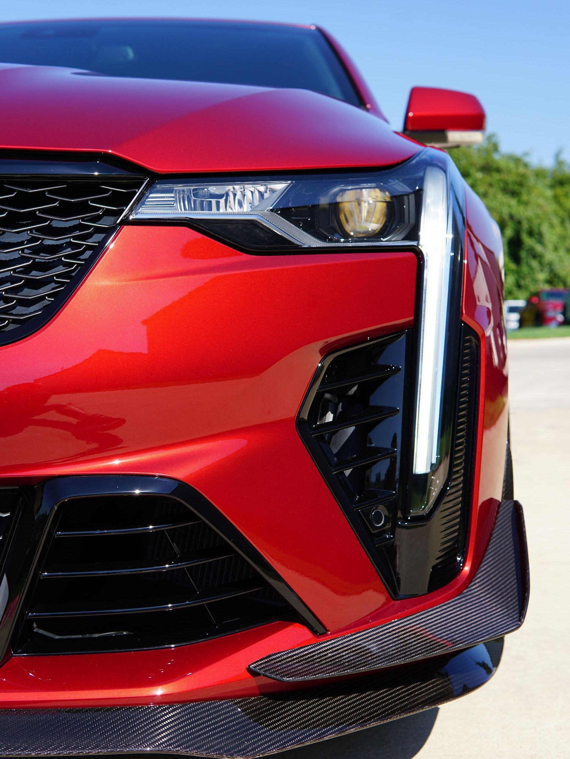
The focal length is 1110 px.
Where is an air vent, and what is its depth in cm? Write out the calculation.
Position in the image: (139, 580)
Edge pixels: (32, 580), (264, 580)
Size in pixels = 264 - 32 = 232 px
Physical size ~ 24.5 cm
Depth = focal length * physical size / size in pixels = 1110 * 24.5 / 232 = 117.2 cm
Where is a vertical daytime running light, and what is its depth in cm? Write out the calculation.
Position in the image: (432, 318)
Edge pixels: (425, 506), (438, 169)
Size in pixels = sqrt((438 - 425)**2 + (506 - 169)**2) = 337 px
Physical size ~ 35.7 cm
Depth = focal length * physical size / size in pixels = 1110 * 35.7 / 337 = 117.6 cm
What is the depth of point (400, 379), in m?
1.169
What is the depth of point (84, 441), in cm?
109.7
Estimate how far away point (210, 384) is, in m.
1.112
